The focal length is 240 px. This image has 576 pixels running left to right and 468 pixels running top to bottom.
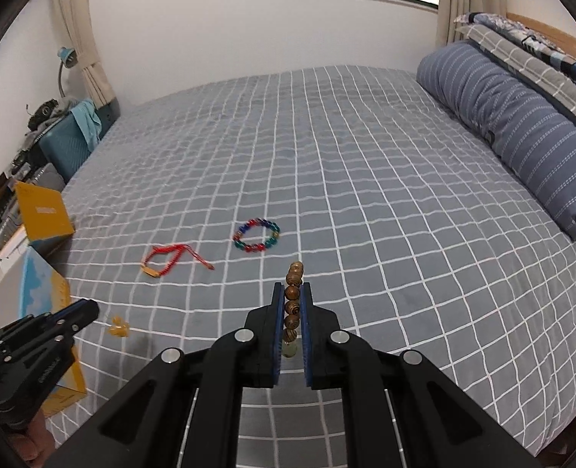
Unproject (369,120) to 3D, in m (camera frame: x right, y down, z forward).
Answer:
(0.233, -0.328, 0.591)

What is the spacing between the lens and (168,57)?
761mm

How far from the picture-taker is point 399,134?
20.71 inches

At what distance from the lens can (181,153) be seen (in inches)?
22.78

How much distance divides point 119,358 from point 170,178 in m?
0.41

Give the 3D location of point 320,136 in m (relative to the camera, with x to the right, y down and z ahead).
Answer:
(0.078, -0.239, 0.539)

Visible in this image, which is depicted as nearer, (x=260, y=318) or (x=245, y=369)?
(x=245, y=369)

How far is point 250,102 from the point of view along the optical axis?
2.437 feet

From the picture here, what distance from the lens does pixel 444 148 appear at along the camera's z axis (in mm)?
470

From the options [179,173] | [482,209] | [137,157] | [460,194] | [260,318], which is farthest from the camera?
[137,157]

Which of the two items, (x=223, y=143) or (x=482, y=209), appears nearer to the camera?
(x=482, y=209)

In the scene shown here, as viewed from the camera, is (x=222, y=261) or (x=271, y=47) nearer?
(x=222, y=261)

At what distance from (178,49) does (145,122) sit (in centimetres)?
39.0

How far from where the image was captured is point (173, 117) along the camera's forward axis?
0.76 meters

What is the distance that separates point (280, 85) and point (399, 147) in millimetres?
566

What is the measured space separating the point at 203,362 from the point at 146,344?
0.807ft

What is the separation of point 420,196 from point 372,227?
129 millimetres

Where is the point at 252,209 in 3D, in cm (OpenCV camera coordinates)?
(-5.8, -3.9, 37.8)

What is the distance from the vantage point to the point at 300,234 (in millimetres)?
329

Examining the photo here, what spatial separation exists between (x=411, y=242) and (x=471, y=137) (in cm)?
55.0

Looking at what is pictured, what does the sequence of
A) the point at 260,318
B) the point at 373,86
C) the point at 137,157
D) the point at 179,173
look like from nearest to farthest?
the point at 260,318
the point at 179,173
the point at 137,157
the point at 373,86

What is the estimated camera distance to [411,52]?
2.448ft

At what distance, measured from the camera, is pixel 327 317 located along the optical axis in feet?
0.28
